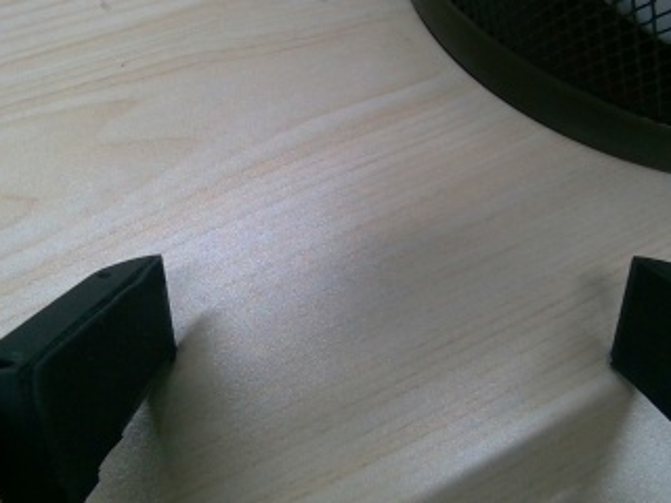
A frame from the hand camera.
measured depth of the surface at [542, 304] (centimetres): 13.8
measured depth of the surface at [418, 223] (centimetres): 15.1
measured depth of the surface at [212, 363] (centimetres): 13.3
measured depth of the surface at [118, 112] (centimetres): 17.4
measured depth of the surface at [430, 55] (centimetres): 18.5
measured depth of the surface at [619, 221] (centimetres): 15.0
